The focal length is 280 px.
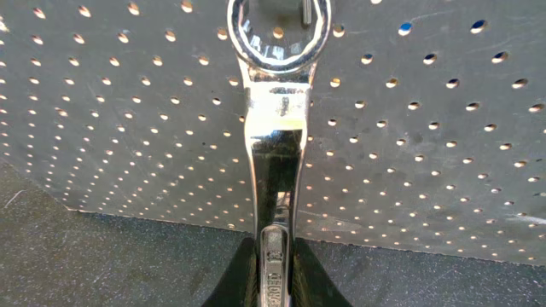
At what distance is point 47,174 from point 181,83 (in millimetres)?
212

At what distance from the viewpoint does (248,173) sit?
206 mm

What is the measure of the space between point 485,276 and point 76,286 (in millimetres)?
381

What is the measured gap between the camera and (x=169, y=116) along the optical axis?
0.17 metres

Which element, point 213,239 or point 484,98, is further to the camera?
point 213,239

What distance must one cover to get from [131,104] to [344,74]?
12.8 cm

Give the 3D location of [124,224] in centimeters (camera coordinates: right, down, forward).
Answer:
(-16.0, 7.9, 30.9)

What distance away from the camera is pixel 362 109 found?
0.14m

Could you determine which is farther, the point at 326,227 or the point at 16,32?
the point at 326,227

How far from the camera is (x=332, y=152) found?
17.4 centimetres

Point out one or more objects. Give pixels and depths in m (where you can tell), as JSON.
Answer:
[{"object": "chrome wrench", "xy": [275, 145]}, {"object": "pegboard", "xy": [426, 128], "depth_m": 0.145}]

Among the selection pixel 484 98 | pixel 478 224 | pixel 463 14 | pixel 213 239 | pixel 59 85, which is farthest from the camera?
pixel 213 239

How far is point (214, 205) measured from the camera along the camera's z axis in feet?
0.84

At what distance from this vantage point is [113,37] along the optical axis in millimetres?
137

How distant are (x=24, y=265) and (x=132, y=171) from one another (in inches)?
7.52

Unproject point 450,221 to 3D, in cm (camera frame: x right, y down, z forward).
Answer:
(13.7, 5.0, 20.6)

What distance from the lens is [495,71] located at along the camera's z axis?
11.6 cm

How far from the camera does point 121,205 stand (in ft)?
0.95
